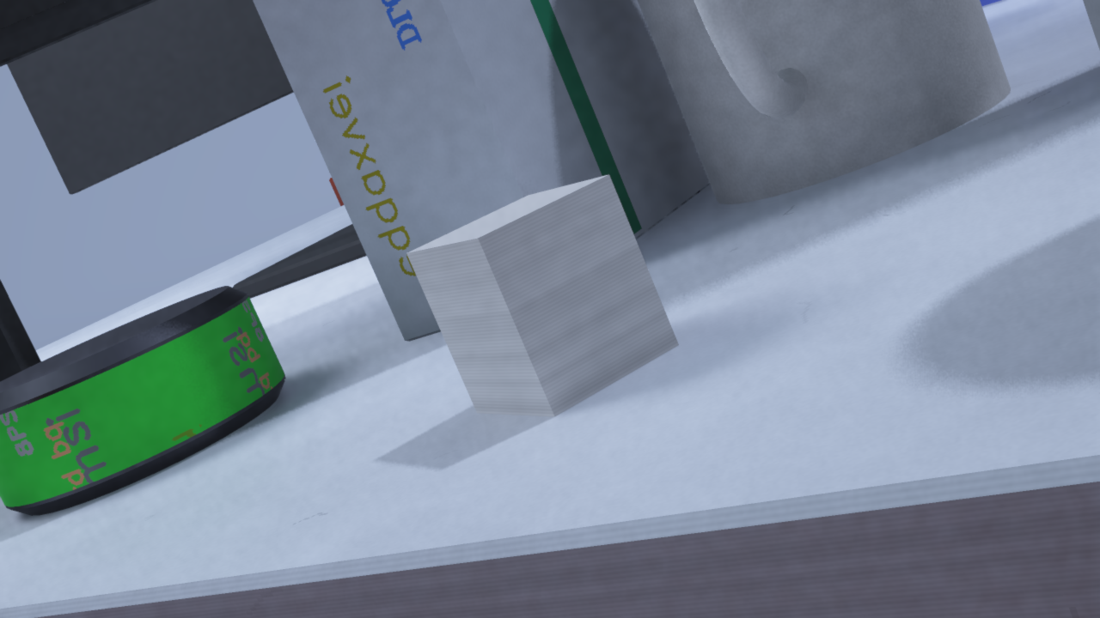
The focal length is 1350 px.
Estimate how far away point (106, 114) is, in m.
0.896
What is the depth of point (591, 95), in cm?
40.1
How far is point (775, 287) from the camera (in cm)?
26.9
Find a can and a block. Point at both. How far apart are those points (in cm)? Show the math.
Can: pixel (133, 401), depth ≈ 34.8 cm
Block: pixel (545, 299), depth ≈ 24.2 cm
Gap in the image plane ≈ 11.0 cm
Depth gap = 34.8 − 24.2 = 10.6 cm
Distance = √(gap in the image plane² + depth gap²) = √(11.0² + 10.6²) = 15.3 cm
